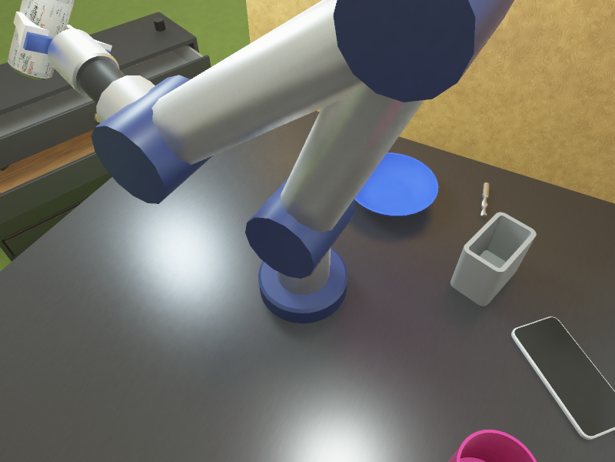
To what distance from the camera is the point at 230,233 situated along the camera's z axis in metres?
0.772

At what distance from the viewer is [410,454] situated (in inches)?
21.60

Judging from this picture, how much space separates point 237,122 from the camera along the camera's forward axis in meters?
0.422

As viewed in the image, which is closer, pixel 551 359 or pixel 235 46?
pixel 551 359

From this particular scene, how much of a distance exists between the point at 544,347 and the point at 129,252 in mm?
619

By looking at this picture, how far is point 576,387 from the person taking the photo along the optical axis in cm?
59.1

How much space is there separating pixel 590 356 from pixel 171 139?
59.1 centimetres

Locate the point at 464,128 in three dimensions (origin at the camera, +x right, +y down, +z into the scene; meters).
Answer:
(0.332, -0.215, 1.002)

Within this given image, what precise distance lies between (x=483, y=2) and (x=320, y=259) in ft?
1.125

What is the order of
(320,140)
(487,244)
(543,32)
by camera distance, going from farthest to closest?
(543,32)
(487,244)
(320,140)

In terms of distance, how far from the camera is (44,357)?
0.631m

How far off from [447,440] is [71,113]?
1359 mm

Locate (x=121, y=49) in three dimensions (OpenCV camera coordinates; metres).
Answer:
(-0.635, -0.617, 1.615)

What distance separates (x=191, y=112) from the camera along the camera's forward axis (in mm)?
437

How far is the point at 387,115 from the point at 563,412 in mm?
447

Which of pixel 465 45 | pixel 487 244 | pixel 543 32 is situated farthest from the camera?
pixel 543 32

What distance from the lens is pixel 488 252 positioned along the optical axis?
2.427 ft

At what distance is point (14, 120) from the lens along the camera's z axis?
59.97 inches

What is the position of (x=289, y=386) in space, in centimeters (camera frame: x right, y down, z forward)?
(-2.3, 19.8, 60.3)

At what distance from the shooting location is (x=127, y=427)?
0.570 metres

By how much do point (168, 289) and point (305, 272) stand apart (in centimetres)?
24.6

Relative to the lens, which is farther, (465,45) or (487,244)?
(487,244)
